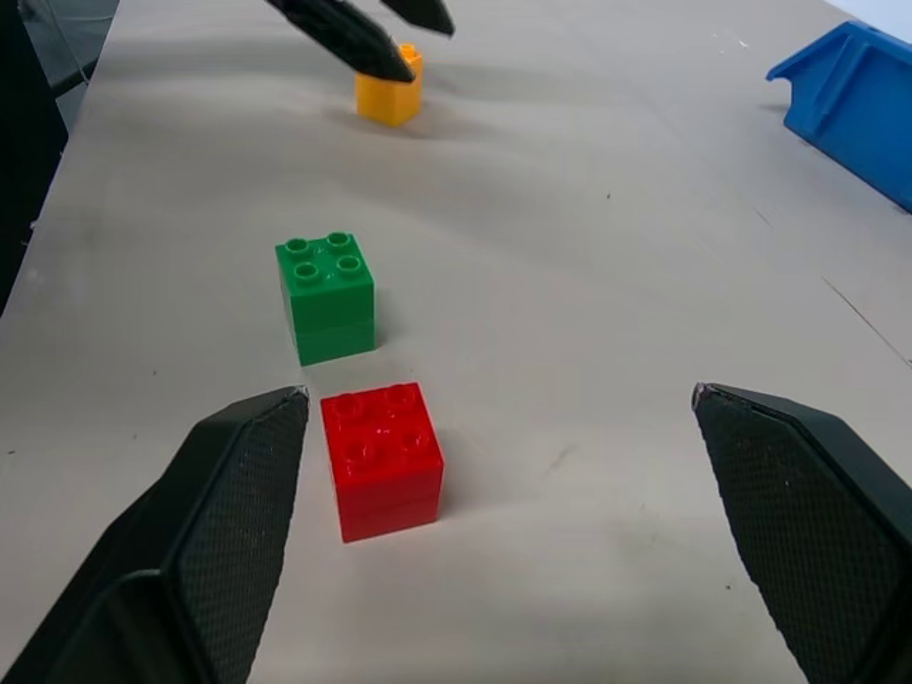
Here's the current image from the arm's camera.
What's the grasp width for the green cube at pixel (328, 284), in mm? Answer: 30 mm.
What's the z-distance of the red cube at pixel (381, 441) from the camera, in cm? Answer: 15.1 cm.
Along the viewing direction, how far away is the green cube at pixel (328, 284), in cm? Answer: 19.0 cm.
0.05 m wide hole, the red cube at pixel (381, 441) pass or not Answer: Yep.
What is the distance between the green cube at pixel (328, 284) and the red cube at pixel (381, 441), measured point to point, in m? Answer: 0.065 m.
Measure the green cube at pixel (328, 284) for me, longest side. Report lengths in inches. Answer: 1.7 in.
